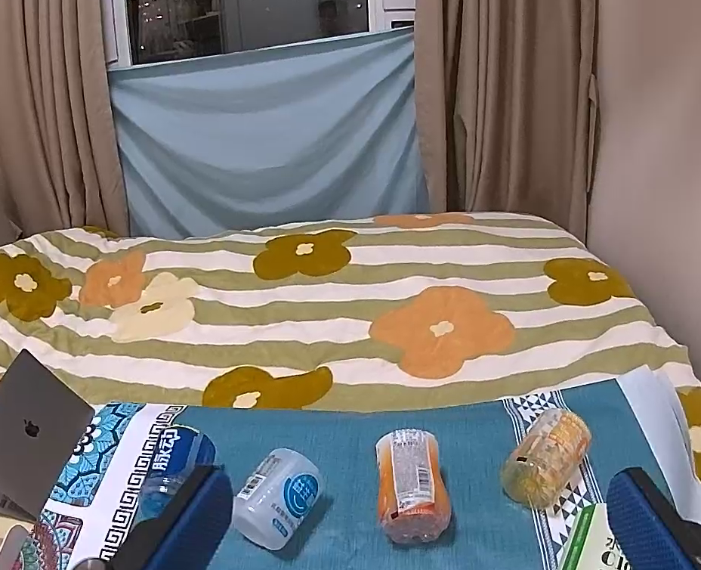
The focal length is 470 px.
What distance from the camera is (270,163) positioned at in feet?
5.167

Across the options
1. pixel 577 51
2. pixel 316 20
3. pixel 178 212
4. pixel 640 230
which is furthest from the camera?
pixel 178 212

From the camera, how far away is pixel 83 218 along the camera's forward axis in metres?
1.494

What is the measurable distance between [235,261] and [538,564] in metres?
1.049

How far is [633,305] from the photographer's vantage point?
835mm

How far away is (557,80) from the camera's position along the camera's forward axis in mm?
1275

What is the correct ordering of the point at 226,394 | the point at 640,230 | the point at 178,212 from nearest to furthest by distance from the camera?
the point at 226,394 → the point at 640,230 → the point at 178,212

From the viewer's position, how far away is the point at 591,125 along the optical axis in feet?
4.093

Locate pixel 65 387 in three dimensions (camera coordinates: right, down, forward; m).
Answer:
(-0.583, 0.182, 0.793)

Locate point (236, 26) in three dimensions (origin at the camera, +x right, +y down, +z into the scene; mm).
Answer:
(-410, -882, 1377)

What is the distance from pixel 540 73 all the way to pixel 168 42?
1252mm

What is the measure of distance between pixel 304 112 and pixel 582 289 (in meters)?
1.049

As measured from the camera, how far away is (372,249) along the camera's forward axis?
118.5 centimetres

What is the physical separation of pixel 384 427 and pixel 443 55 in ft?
3.930

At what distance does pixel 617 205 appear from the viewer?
119.0 cm

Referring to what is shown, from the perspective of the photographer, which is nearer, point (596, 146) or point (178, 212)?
point (596, 146)

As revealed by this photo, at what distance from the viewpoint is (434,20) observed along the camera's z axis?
1202 mm

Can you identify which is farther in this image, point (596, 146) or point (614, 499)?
point (596, 146)

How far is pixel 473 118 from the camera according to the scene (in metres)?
1.362

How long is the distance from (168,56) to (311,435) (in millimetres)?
1483

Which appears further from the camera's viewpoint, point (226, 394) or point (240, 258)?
point (240, 258)

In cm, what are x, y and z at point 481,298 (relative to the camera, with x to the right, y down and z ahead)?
(28.0, 2.6, 97.1)

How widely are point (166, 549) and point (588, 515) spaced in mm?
325
